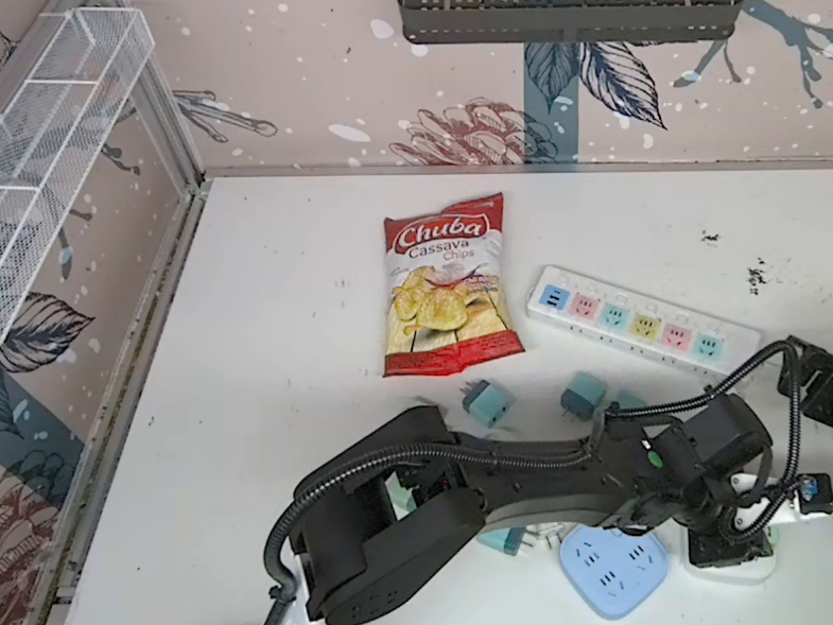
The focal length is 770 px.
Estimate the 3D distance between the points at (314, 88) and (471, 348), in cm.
47.8
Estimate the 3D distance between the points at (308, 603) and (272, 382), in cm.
52.5
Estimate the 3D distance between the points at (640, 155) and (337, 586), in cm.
91.1
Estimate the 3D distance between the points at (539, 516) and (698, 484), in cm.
21.3
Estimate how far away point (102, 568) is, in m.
0.85
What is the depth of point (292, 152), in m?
1.25
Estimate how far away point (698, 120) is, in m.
1.22
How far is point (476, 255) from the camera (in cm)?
105.7
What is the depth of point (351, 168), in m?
1.27
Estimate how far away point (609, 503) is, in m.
0.60
